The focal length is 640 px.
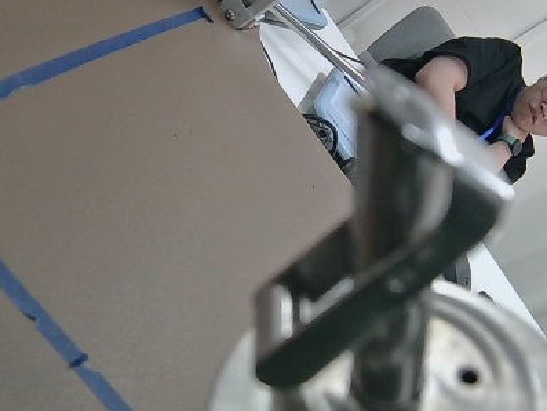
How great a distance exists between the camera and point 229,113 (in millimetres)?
527

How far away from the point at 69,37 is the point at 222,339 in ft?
0.693

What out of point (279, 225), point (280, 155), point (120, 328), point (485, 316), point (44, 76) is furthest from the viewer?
point (280, 155)

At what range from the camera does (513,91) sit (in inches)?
70.22

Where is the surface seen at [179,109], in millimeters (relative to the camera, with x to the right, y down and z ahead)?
(-68, -70, 471)

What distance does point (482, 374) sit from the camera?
0.572 ft

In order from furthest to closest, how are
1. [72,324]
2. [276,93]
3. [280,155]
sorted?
[276,93] > [280,155] > [72,324]

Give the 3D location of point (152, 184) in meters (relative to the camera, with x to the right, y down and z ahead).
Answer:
(-0.075, -0.013, 0.404)

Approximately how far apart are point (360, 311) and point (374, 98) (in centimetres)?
5.1

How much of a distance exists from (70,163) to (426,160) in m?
0.264

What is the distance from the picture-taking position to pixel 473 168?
13.9 cm

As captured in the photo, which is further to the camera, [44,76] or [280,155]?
[280,155]

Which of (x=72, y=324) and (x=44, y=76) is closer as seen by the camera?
(x=72, y=324)

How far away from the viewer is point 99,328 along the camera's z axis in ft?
1.048

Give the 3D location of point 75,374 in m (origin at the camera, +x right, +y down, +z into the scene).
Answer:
(-0.089, 0.076, 0.297)

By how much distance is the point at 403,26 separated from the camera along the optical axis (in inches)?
74.32

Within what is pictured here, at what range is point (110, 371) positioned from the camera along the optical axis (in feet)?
1.025

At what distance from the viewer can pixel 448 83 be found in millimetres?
1663

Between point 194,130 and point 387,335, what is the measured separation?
33.8 centimetres

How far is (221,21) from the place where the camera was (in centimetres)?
58.8

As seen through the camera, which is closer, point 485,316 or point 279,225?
point 485,316

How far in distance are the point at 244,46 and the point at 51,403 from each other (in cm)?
40.5

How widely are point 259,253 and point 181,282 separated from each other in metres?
0.093
